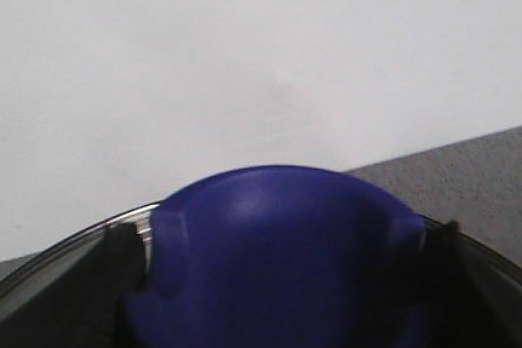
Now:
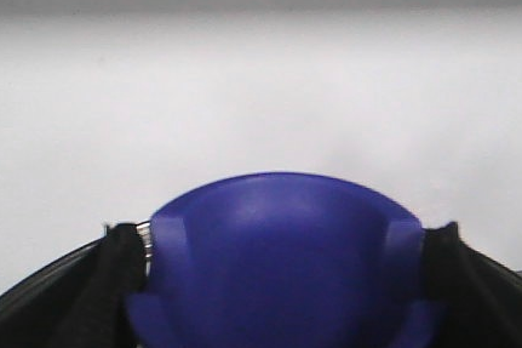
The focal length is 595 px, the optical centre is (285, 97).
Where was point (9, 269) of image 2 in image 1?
out of view
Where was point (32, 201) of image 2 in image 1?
out of view
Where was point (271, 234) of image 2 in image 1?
moved
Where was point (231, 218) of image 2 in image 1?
moved
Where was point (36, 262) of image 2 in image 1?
out of view
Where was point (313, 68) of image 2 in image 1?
out of view
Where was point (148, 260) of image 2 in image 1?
on the gripper
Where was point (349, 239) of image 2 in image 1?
moved
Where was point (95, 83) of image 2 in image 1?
out of view
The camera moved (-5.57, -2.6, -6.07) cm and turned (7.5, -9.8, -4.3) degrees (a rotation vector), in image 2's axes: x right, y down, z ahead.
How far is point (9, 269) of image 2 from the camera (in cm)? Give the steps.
Same point in image 1: out of view, so can't triangulate
Depth by eye: about 42.3 cm
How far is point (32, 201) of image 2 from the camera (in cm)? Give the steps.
Same point in image 1: out of view, so can't triangulate
Depth by eye: about 40.8 cm
